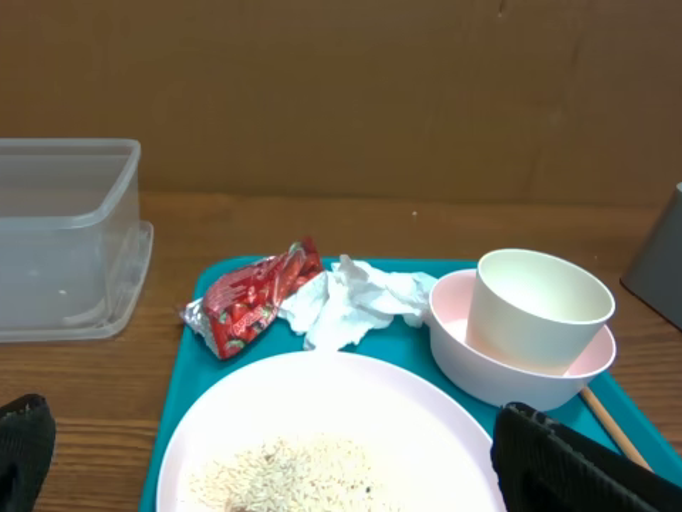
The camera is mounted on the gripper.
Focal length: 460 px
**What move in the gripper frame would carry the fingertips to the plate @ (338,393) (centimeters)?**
right by 4.2 cm; down by 14.2 cm; forward by 16.3 cm

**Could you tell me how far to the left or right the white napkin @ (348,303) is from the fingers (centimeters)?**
right by 5.7 cm

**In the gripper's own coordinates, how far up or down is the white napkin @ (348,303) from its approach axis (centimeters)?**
down by 12.0 cm

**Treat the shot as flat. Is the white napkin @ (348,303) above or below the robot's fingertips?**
above

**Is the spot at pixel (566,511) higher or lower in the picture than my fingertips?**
lower

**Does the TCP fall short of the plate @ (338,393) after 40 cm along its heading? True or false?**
false

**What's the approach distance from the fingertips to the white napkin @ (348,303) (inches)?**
9.5 in

